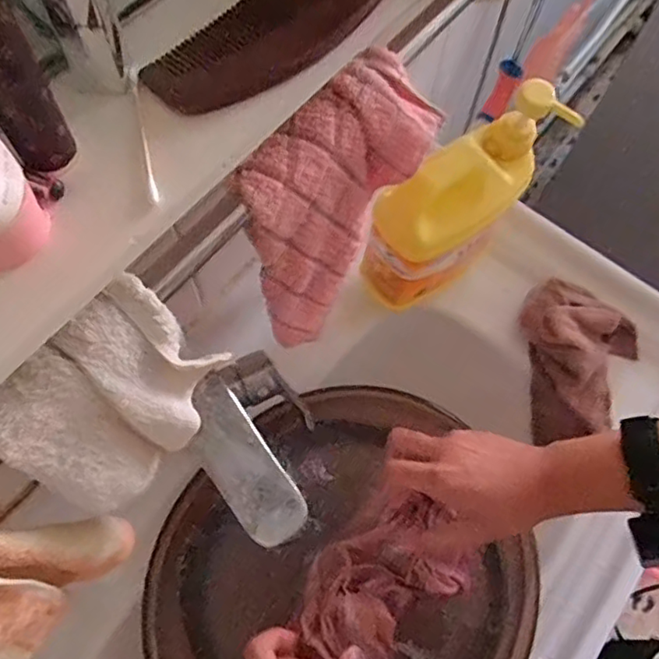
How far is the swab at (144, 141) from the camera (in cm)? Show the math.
Opposite edges: (131, 69), (155, 206)
Actual span ~ 5.9 cm
Apparent span = sqrt((155 - 131)**2 + (206 - 69)**2) = 139 px
Focal length ~ 610 px
Depth = focal length * actual span / apparent span = 610 * 5.9 / 139 = 25.9 cm
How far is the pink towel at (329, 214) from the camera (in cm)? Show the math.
Opposite edges: (400, 61), (261, 289)
Actual span ~ 18.6 cm
Apparent span = sqrt((400 - 261)**2 + (289 - 61)**2) = 267 px
Depth = focal length * actual span / apparent span = 610 * 18.6 / 267 = 42.5 cm
